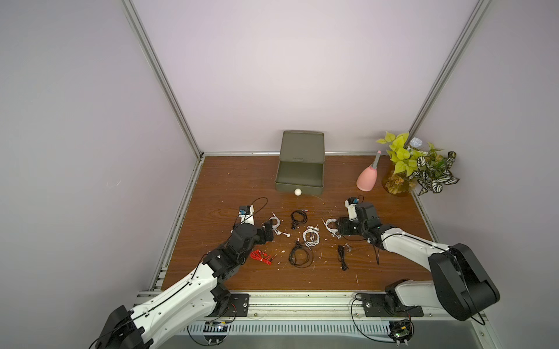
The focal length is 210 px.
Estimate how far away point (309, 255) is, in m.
0.853
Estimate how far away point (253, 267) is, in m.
0.836
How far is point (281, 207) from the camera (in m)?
1.013
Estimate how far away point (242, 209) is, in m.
0.698
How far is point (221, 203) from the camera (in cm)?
103.4
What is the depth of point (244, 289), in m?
0.790
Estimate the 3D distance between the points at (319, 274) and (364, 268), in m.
0.177
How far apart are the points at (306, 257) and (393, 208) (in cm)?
48.8
